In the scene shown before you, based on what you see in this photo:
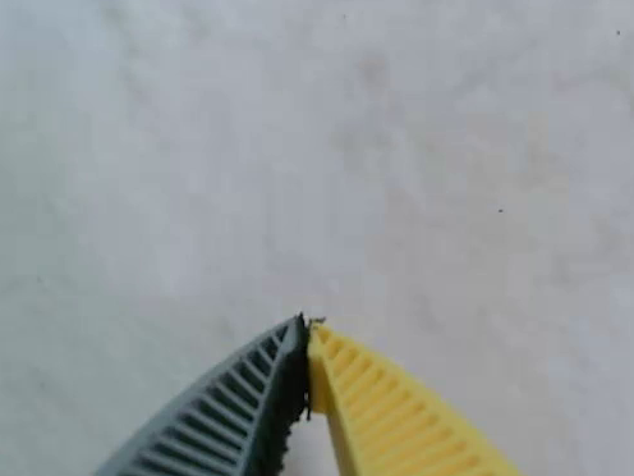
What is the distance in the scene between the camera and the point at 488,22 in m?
0.172

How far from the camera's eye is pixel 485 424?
14.6 centimetres

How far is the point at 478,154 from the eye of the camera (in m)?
0.163

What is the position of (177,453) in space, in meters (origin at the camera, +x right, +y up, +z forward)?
(-0.022, -0.033, 0.091)

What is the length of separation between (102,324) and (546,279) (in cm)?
12.3

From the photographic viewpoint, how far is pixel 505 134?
0.163 metres

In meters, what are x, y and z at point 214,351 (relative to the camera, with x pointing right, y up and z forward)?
(-0.028, -0.031, 0.159)

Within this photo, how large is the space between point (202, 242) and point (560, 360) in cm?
10.3

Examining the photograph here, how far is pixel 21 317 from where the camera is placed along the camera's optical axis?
168mm

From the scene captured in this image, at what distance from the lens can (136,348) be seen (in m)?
0.162

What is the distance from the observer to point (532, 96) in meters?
0.165

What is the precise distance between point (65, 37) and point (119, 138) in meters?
0.041

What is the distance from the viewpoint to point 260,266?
16.3cm

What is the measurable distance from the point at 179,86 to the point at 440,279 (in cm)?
9.8

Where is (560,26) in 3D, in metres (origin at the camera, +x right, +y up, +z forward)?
(0.072, 0.063, 0.169)

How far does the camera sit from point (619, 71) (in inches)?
6.44

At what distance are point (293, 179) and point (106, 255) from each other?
0.189 feet

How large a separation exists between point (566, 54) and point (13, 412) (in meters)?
0.186
